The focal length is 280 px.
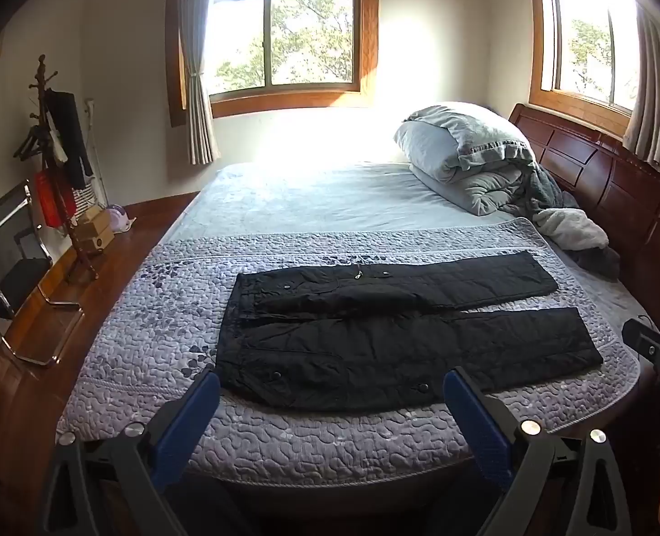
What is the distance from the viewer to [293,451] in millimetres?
373

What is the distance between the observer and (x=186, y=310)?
0.625 m

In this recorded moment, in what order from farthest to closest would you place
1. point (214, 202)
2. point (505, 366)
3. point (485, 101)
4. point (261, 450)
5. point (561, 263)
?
1. point (485, 101)
2. point (214, 202)
3. point (561, 263)
4. point (505, 366)
5. point (261, 450)

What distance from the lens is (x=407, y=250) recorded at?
87.7 cm

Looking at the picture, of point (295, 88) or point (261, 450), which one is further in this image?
point (295, 88)

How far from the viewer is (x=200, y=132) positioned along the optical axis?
1.807 m

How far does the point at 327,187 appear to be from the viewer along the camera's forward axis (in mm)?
1351

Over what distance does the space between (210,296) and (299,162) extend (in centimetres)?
127.1

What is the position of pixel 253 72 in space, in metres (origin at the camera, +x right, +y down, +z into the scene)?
(-0.613, -1.610, 1.800)

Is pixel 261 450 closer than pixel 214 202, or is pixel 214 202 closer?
pixel 261 450

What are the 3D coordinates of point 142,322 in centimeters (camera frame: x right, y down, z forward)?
(-47.5, 13.0, 57.9)

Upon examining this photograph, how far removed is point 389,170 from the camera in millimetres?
1555

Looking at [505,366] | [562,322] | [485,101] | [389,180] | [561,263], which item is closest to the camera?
[505,366]

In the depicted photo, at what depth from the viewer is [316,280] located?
2.334 ft

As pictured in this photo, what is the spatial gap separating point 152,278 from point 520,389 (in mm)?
1027

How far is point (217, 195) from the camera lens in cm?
127.2

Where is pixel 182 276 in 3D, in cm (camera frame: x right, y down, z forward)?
(-43.8, 1.9, 74.7)

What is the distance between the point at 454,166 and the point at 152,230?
2.324 metres

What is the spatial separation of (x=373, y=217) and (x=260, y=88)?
168.1 cm

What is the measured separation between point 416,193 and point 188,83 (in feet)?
5.993

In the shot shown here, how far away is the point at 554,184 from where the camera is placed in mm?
1026

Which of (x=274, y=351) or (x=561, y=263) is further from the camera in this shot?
(x=561, y=263)

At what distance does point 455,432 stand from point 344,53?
8.073ft
